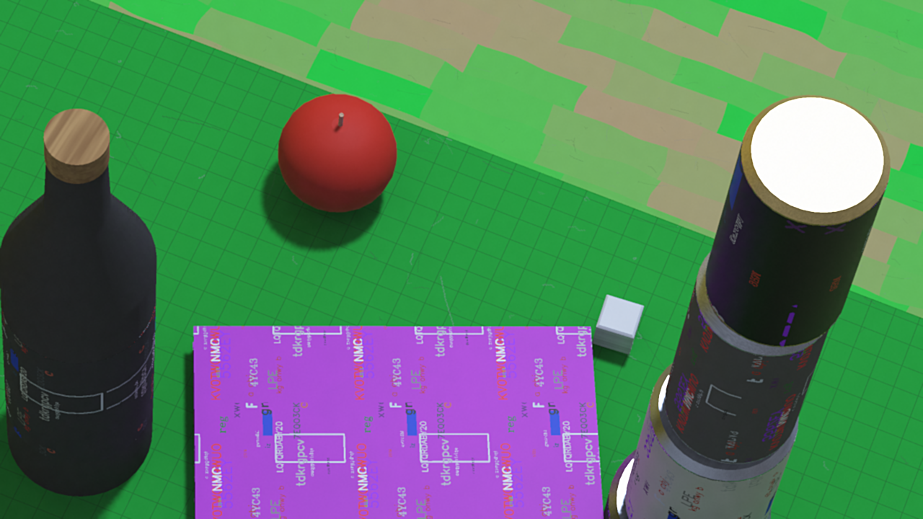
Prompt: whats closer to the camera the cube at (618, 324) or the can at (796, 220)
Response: the can

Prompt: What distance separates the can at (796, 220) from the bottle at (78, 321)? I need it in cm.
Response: about 37 centimeters

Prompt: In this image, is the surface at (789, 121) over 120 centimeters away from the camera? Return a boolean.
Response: true

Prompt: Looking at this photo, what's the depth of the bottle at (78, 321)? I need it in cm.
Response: about 182 centimeters

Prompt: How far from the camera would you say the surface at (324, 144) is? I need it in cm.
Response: about 203 centimeters

